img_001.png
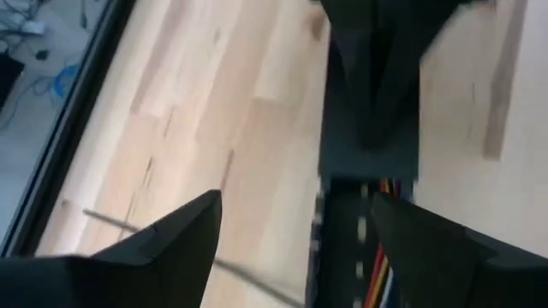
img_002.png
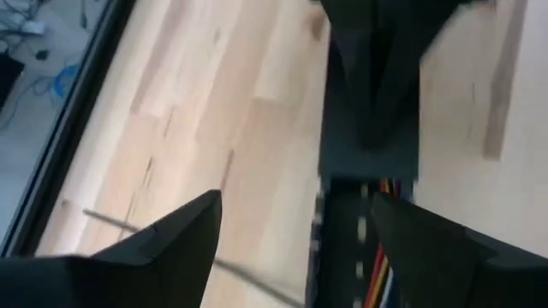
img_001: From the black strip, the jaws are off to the right as seen in the photo.
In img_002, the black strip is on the left.
